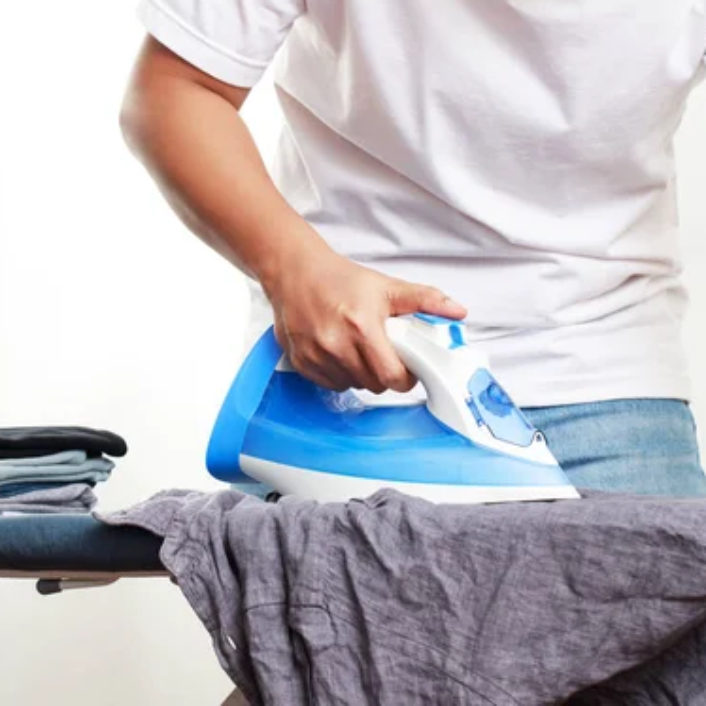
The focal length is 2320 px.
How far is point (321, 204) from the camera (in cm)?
195.9
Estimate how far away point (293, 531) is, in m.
1.49
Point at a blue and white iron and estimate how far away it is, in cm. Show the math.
Location: (384, 437)
Edge pixels: (214, 425), (542, 437)
Apparent span = sqrt((542 - 214)**2 + (437 - 425)**2) = 328 px
True span ~ 25.0 cm
Distance from the camera = focal length * true span / apparent span = 2320 * 25.0 / 328 = 176.8 cm
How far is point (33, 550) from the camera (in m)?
1.64
